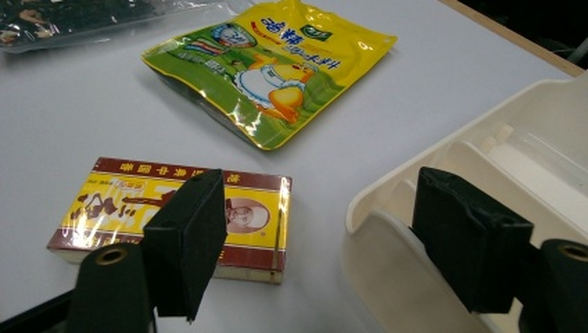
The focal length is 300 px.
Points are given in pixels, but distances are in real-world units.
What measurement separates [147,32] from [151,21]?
2.1cm

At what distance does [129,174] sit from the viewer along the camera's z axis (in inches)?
7.04

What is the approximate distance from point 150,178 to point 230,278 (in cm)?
7.5

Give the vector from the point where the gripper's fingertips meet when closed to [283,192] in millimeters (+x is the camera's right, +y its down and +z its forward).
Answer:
(-15, 9, 68)

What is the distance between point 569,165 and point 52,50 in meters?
0.452

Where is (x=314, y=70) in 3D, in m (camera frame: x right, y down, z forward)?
(0.018, -0.084, 0.264)

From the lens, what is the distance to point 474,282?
0.067m

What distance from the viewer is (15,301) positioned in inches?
6.16

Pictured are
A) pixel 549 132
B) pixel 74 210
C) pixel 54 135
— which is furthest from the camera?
pixel 549 132

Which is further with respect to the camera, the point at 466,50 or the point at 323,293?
the point at 466,50

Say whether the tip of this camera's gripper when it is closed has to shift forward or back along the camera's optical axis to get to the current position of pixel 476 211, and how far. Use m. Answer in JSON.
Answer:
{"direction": "back", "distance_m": 0.045}

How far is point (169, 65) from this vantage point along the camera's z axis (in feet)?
0.803

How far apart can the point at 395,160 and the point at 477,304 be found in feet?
0.567

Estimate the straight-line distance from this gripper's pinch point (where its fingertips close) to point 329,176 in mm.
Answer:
108

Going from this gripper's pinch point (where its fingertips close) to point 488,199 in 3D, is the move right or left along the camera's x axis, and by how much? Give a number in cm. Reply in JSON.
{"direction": "right", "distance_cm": 3.8}

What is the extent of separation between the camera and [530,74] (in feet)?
1.047

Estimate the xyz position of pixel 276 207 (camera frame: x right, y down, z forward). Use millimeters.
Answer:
(-10, 24, 174)

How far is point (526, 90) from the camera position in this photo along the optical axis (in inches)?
8.54

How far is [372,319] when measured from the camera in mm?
164

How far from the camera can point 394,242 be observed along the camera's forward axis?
0.102 metres

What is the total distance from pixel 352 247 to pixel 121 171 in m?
0.141

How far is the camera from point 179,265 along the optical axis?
6.7cm

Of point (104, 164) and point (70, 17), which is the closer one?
point (104, 164)

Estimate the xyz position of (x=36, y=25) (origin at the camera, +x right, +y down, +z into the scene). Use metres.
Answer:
(-0.231, -0.127, 0.270)

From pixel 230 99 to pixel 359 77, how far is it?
0.123 m

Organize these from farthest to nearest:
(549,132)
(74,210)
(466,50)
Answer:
(466,50) > (549,132) > (74,210)

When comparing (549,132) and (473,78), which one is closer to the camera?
(549,132)
